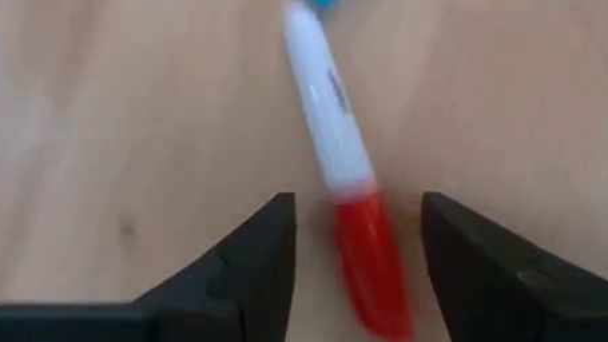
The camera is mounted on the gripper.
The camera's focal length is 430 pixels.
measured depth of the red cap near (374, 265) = 10 cm
